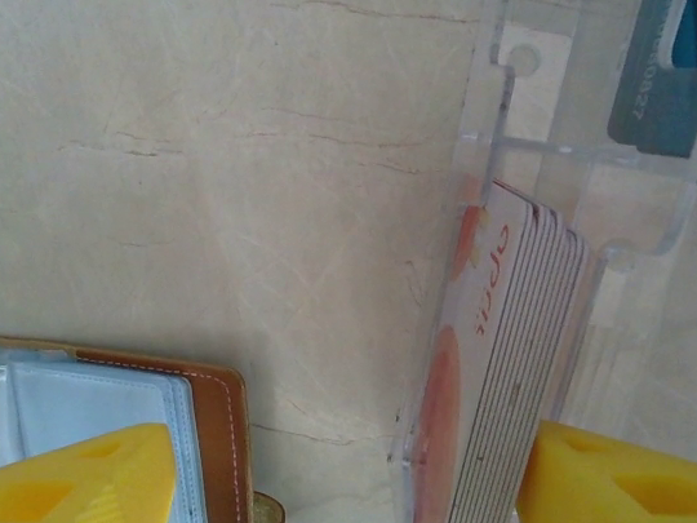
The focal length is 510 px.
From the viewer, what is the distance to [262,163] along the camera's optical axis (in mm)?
136

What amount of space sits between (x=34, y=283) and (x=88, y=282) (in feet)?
0.07

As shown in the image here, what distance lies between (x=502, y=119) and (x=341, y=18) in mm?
47

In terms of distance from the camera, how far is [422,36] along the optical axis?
0.12 metres

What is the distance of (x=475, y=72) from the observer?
122 millimetres

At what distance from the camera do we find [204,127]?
136 mm

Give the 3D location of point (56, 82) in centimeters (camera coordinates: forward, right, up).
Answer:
(14.0, -8.3, 5.1)

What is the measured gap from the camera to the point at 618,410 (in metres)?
0.14

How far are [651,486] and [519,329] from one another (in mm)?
29

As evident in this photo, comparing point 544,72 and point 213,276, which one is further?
point 213,276

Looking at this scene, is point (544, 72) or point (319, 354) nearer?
point (544, 72)

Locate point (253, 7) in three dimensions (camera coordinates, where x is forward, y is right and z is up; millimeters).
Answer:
(127, -24, 64)

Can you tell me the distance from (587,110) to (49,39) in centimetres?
14.3

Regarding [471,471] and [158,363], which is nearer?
[471,471]

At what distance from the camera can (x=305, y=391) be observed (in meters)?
0.15

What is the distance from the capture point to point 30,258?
0.511ft

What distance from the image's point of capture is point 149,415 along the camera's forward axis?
14.1 centimetres

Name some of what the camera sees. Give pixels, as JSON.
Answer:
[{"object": "clear tray", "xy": [531, 140]}]
